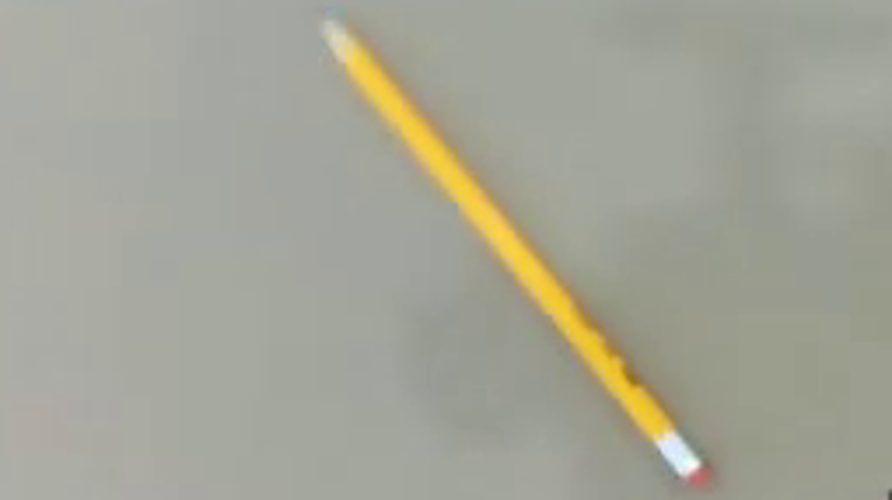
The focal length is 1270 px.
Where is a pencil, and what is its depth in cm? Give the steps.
Location: (362, 68)
Edges: (325, 21), (706, 486)
Apparent size = √((706 - 325)² + (486 - 21)²) = 601 px
Actual size ≈ 18.7 cm
Distance from the camera = focal length · actual size / apparent size = 1270 · 18.7 / 601 = 39.5 cm
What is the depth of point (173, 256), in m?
0.418
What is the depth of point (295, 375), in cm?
41.0
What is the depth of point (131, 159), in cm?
42.1
